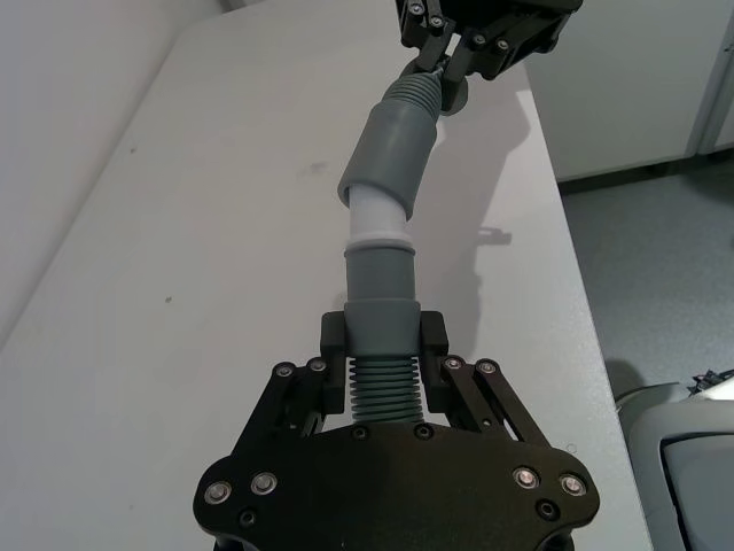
Taking depth into account, what's the distance between the spot at pixel 373,455 and the spot at pixel 596,233?
a) 80 inches b) 35 inches c) 53 inches
c
Compute the depth of the spot at pixel 373,455 in camera coordinates. Round it.
5 inches
Along the viewing direction, how far away is the spot at pixel 379,170?
a) 19 inches b) 12 inches c) 5 inches d) 7 inches
d
For the log: distance between the spot at pixel 116,509 and the spot at pixel 500,129?
a) 16 inches b) 34 inches c) 144 inches d) 70 inches
a
When you look at this photo, can you tell me which of the two, the spot at pixel 731,137 or the spot at pixel 116,509, is positioned farther away from the camera that took it?
a) the spot at pixel 731,137 b) the spot at pixel 116,509
a
